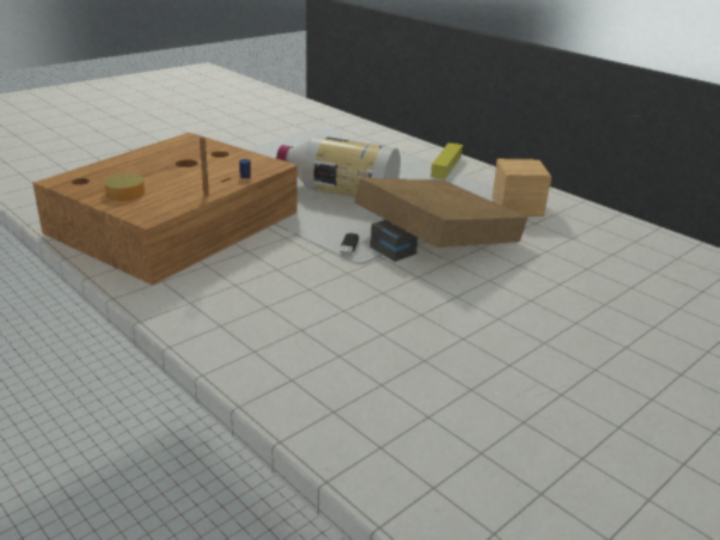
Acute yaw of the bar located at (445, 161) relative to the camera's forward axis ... 19 degrees
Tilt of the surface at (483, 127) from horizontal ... 90 degrees
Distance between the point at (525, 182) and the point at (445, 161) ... 15.5 centimetres
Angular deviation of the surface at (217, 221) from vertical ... 0 degrees
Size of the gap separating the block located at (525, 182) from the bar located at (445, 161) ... 7.9 centimetres
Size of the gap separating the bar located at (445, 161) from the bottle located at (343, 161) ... 7.2 centimetres
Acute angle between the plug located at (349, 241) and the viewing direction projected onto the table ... 9 degrees
